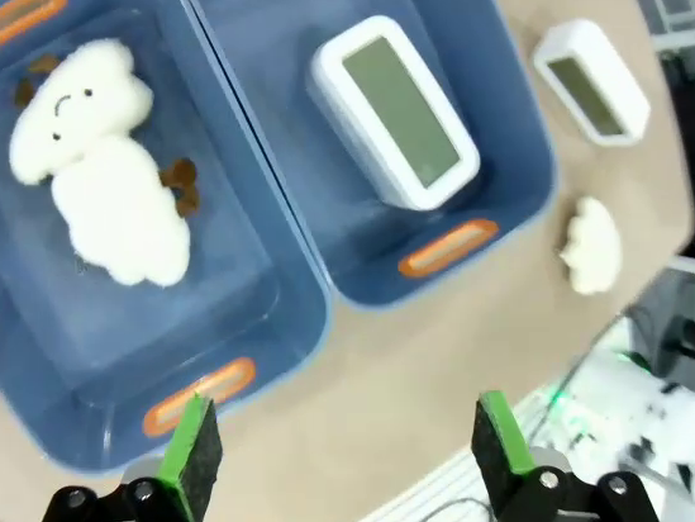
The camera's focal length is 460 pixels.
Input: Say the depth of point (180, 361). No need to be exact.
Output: 13 inches
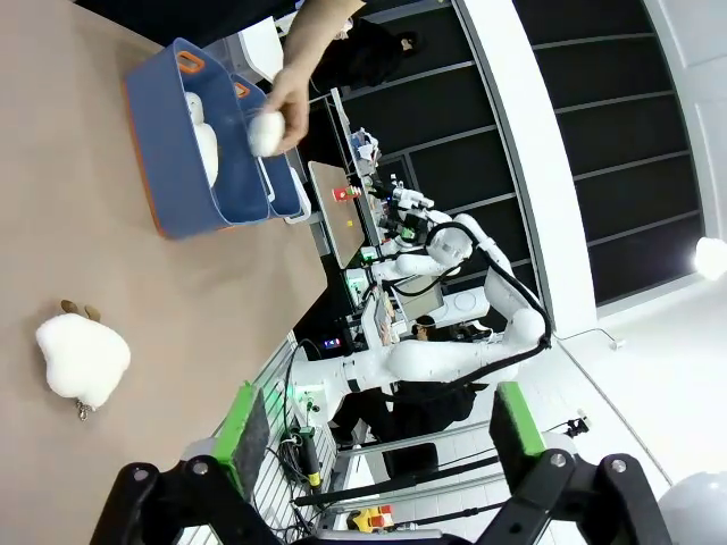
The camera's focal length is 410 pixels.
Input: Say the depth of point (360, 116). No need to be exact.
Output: 161 inches
